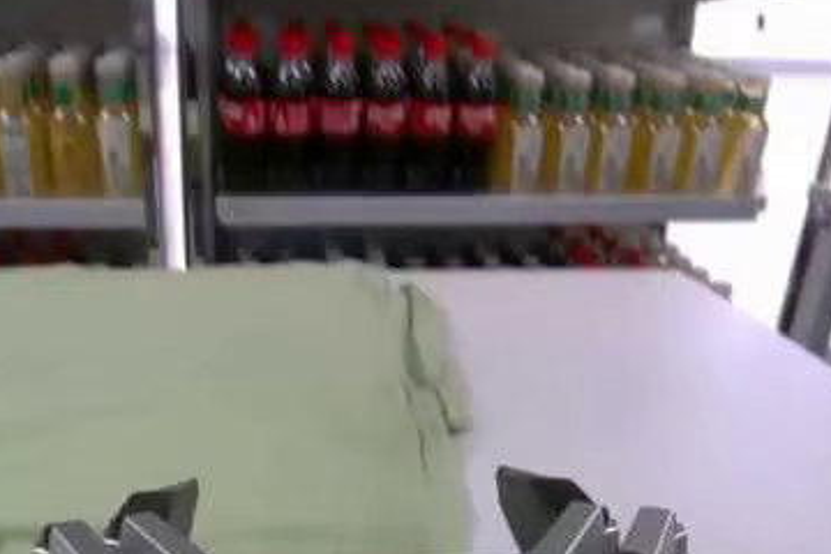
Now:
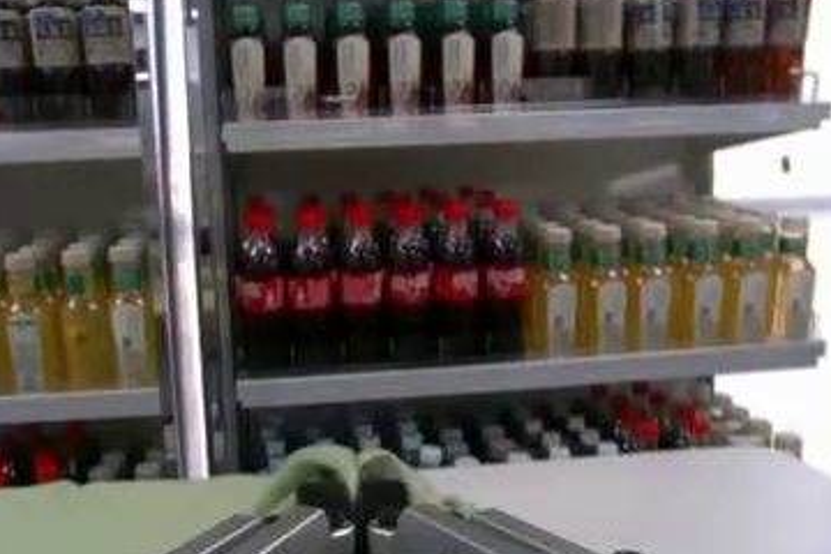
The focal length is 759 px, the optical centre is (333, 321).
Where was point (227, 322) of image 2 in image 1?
[209, 141]
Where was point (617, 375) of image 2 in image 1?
[573, 216]
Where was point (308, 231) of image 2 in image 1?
[291, 57]
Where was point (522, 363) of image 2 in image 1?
[486, 199]
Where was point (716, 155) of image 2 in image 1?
[698, 7]
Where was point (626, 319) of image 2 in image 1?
[587, 164]
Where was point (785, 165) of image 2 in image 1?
[760, 22]
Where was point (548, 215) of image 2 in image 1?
[525, 56]
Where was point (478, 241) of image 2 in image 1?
[455, 77]
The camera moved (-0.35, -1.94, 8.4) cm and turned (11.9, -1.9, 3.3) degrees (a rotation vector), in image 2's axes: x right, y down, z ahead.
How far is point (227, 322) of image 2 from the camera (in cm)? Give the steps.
In image 1: (209, 141)
Lens distortion: small
Without the rotation = (209, 141) rotated by (-11.9, 1.9, -3.3) degrees = (232, 309)
Parallax in y = 309 - 322 = -13 px
Pixels from centre = 309 - 321 = -12 px
Depth = (focal length × move down - pixels from centre × move ahead) / parallax = (759 × (-1.94) - (-12) × 8.4) / (-13) = (-1472.46 - (-100.8)) / (-13) = -1371.66 / (-13) = 105.5 cm
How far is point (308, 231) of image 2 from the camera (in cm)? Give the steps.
In image 1: (291, 57)
Lens distortion: small
Without the rotation = (291, 57) rotated by (-11.9, 1.9, -3.3) degrees = (308, 226)
Parallax in y = 226 - 231 = -5 px, too small to triangulate
Estimated depth ≈ 109.3 cm
